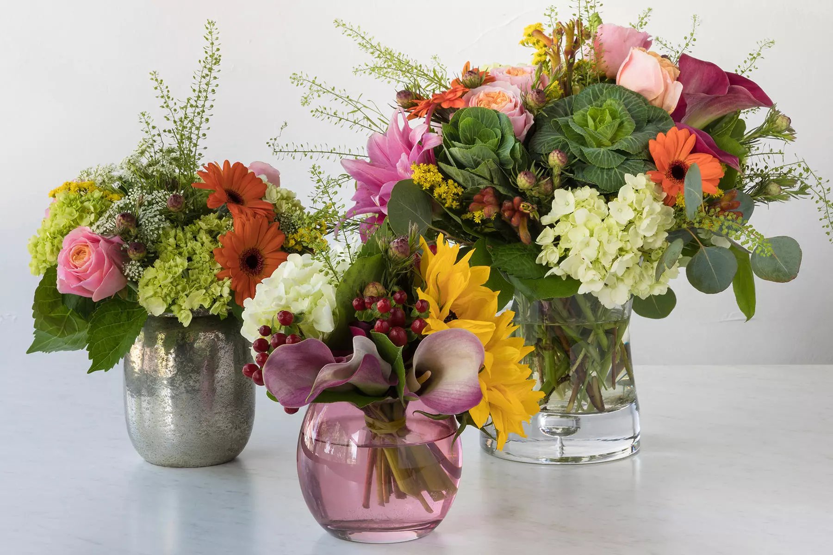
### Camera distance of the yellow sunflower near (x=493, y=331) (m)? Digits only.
0.89

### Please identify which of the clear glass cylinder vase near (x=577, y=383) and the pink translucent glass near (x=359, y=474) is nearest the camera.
pink translucent glass

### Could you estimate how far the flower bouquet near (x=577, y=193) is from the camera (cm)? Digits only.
99

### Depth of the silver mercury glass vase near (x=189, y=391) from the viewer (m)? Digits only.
1.05

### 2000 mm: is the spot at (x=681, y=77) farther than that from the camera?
No

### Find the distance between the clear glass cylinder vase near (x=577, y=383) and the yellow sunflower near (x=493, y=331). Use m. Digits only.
0.23

